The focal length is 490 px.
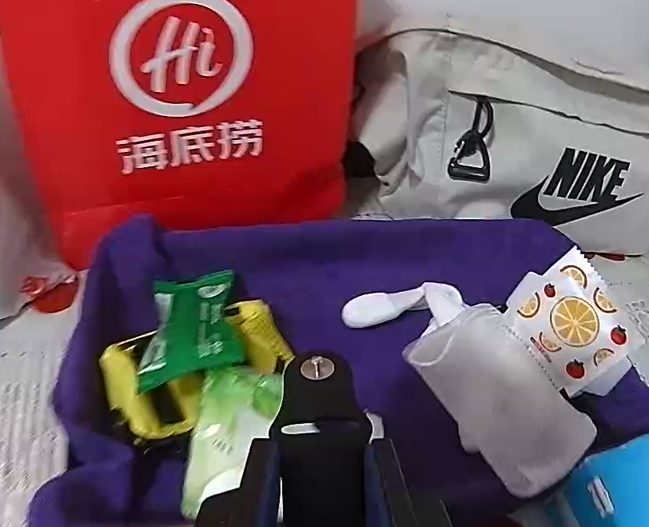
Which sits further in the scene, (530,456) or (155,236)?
(155,236)

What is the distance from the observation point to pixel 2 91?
326 mm

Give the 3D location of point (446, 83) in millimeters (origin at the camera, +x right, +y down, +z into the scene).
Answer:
(90, -136, 341)

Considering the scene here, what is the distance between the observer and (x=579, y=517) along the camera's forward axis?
0.634 ft

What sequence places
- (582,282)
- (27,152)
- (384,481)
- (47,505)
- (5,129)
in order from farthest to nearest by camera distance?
(5,129), (27,152), (582,282), (47,505), (384,481)

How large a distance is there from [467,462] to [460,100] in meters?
0.252

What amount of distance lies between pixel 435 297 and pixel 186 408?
0.157 metres

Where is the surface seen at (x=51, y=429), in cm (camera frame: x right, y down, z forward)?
(-16.0, 9.2, 24.2)

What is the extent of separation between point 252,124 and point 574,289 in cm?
22.3

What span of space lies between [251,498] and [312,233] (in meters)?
0.264

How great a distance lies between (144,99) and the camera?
28.2cm

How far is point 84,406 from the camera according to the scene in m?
0.221

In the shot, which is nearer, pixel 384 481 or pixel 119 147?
pixel 384 481

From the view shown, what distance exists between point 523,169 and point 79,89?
0.315 m

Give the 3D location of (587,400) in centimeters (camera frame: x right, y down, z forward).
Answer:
(17.1, 8.4, 27.7)

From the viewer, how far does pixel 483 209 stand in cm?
37.5

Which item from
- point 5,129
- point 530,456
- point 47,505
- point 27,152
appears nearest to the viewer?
point 47,505

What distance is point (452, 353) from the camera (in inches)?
9.99

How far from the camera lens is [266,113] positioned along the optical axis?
0.315m

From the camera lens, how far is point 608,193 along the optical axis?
371 millimetres

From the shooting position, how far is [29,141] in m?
0.275

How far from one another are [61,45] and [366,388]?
0.907ft

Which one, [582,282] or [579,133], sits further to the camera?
[579,133]
